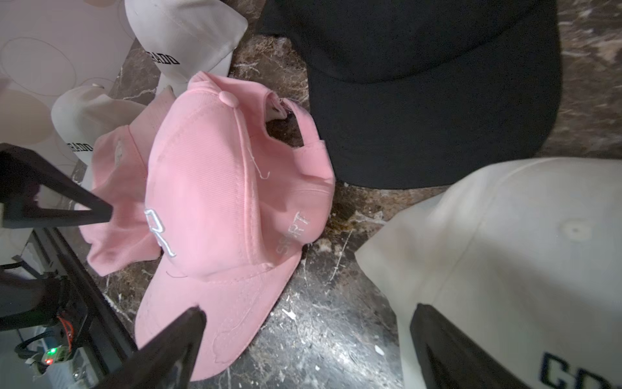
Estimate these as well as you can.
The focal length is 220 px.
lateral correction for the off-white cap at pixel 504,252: Right
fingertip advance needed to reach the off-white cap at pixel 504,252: 2.7 centimetres
